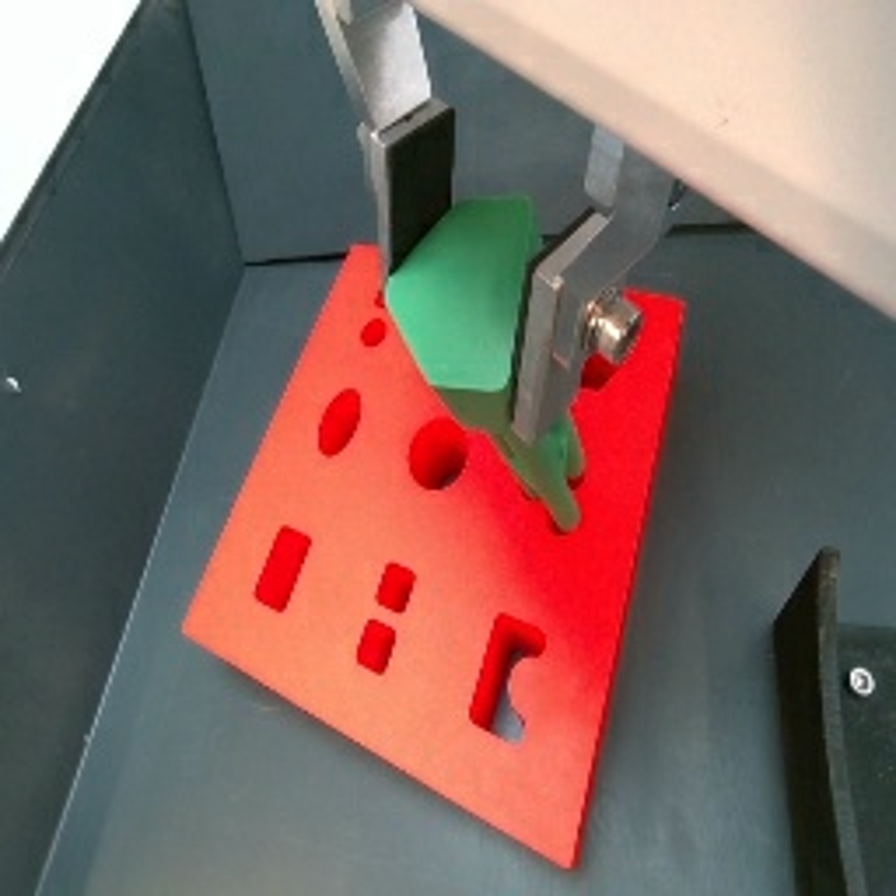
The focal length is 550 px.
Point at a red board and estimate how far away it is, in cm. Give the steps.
Pixel: (379, 565)
Opposite edges: (237, 507), (629, 584)
Size in the image = sqrt((629 - 237)**2 + (584 - 507)**2) = 399 px
Physical size ~ 22.8 cm
Depth = focal length * physical size / size in the image = 550 * 22.8 / 399 = 31.4 cm
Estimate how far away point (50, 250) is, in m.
0.36
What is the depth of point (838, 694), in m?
0.21
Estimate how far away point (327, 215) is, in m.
0.47
